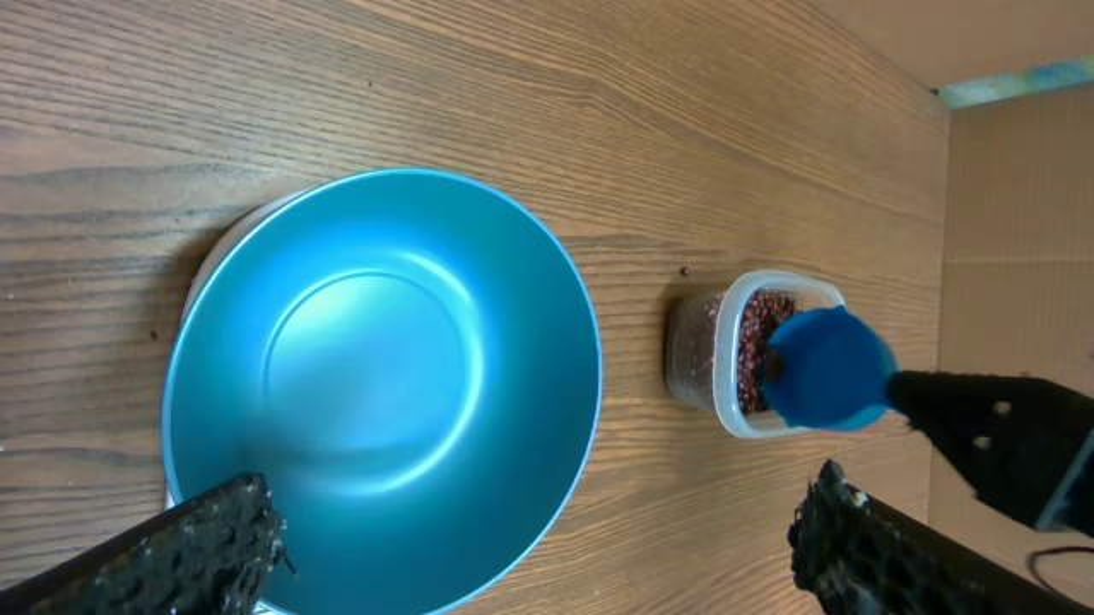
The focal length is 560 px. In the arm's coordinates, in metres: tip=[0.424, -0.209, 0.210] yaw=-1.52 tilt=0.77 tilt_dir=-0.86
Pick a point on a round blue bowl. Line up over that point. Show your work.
Round blue bowl: at (388, 366)
Where the gripper would land: (291, 380)
Gap right in the image ~ 0.043 m
Gap up in the image ~ 0.004 m
Image right, in the arm's axes = (cos(yaw), sin(yaw)) = (cos(-1.52), sin(-1.52)) = (0.051, -0.999)
Image up, in the arm's axes = (-sin(yaw), cos(yaw)) = (0.999, 0.051)
Move = gap right * image right + gap up * image up = 0.043 * (0.051, -0.999) + 0.004 * (0.999, 0.051) = (0.006, -0.043) m
New position = tip + move = (0.424, -0.209) + (0.006, -0.043) = (0.430, -0.252) m
Length of the move = sqrt(0.006**2 + (-0.043)**2) = 0.043 m
Lined up to begin with (within 0.02 m)? 0.043 >= 0.02, so no
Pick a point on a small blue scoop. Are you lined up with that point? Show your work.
Small blue scoop: at (829, 374)
Where the gripper would land: (291, 380)
Gap right in the image ~ 0.324 m
Gap up in the image ~ -0.013 m
Image right, in the arm's axes = (cos(yaw), sin(yaw)) = (cos(-1.52), sin(-1.52)) = (0.051, -0.999)
Image up, in the arm's axes = (-sin(yaw), cos(yaw)) = (0.999, 0.051)
Move = gap right * image right + gap up * image up = 0.324 * (0.051, -0.999) + (-0.013) * (0.999, 0.051) = (0.004, -0.324) m
New position = tip + move = (0.424, -0.209) + (0.004, -0.324) = (0.428, -0.533) m
Length of the move = sqrt(0.004**2 + (-0.324)**2) = 0.324 m
Lined up (within 0.02 m)? 0.324 >= 0.02, so no
